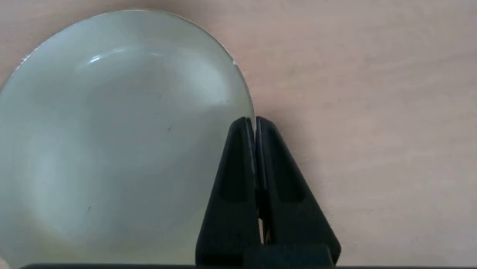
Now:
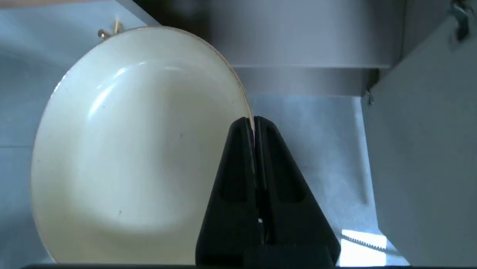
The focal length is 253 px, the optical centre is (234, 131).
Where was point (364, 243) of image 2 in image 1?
out of view
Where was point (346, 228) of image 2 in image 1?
out of view
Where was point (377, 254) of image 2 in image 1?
out of view
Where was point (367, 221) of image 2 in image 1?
out of view
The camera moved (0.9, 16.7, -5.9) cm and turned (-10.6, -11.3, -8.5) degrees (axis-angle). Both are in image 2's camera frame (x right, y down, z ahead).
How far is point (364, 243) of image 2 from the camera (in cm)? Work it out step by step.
In image 1: out of view, so can't triangulate
Depth by eye ≈ 85.4 cm
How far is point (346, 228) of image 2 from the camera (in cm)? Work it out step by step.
In image 1: out of view, so can't triangulate
Depth by eye ≈ 87.2 cm
